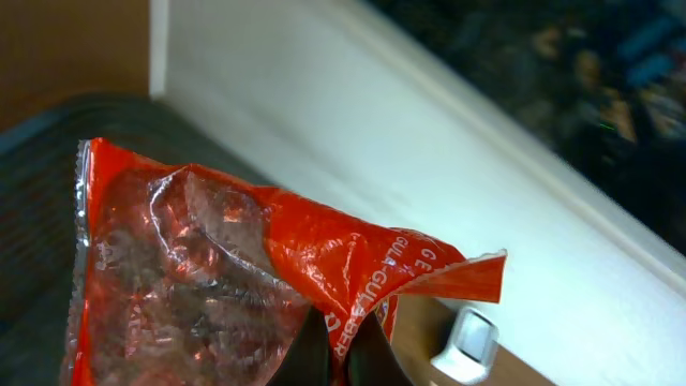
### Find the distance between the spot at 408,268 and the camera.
Around 8.0 cm

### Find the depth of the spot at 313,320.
Around 7.8 cm

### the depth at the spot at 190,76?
Around 67.5 cm

